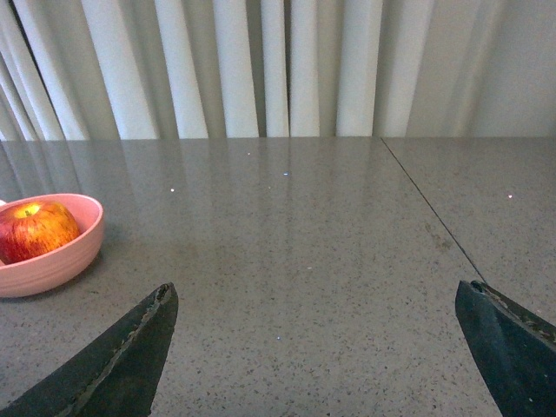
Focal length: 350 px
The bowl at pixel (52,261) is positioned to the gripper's left.
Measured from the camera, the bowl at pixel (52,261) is three hundred two millimetres away.
